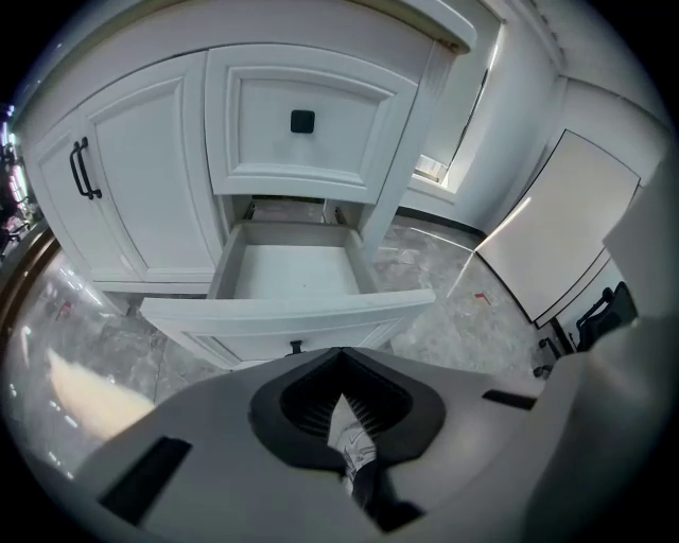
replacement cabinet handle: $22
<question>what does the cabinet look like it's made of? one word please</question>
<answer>wood</answer>
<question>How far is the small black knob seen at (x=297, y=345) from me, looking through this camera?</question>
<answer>Estimated at 0.196 meters.</answer>
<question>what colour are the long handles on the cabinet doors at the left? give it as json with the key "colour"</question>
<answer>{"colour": "black"}</answer>
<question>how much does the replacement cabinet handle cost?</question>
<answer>the replacement cabinet handle costs $22.</answer>
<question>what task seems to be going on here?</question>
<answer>it looks like a drawer in a white cabinet is being opened or closed.</answer>
